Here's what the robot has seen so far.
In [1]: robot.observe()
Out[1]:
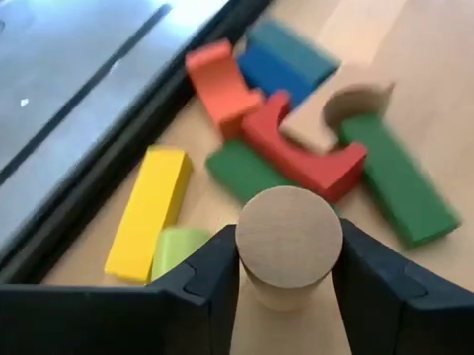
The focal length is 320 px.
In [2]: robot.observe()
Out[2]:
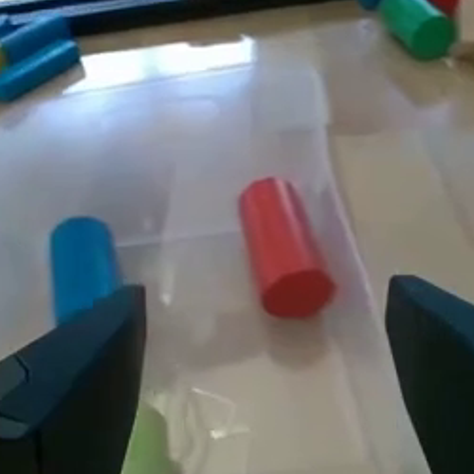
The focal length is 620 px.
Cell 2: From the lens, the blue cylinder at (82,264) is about 10.0 inches away.
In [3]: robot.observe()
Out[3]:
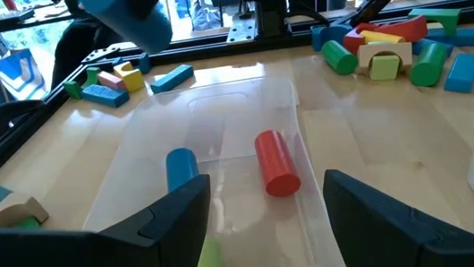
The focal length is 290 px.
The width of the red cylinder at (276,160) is 1.1 inches.
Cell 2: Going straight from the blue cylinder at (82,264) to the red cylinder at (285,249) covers 3.3 inches.
